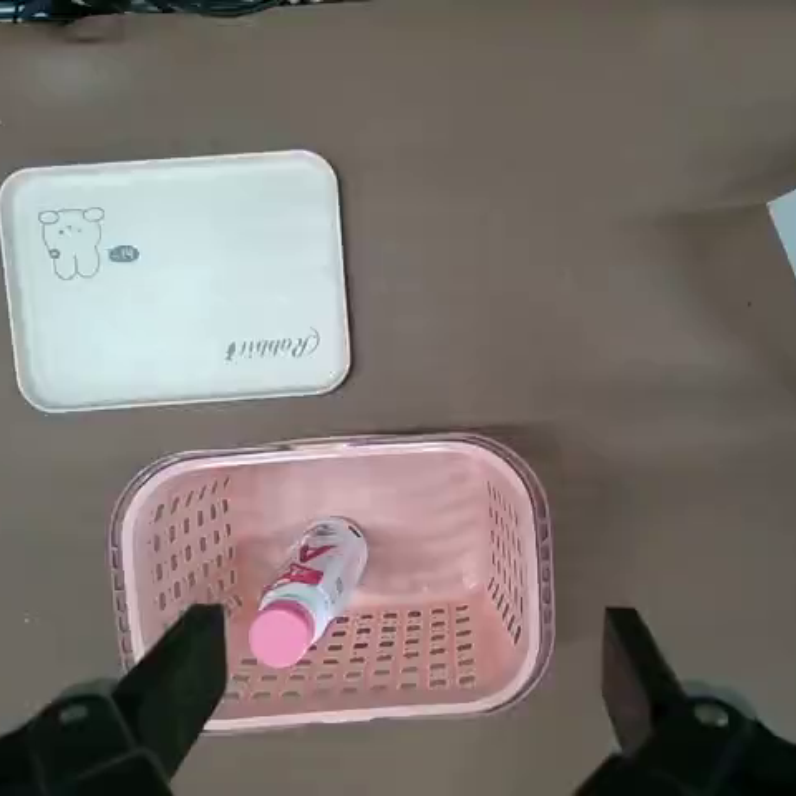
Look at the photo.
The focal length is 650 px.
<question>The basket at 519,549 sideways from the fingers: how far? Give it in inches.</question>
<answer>right by 2.0</answer>
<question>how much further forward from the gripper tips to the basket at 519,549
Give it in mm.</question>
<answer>300</answer>
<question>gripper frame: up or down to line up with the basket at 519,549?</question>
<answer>down</answer>
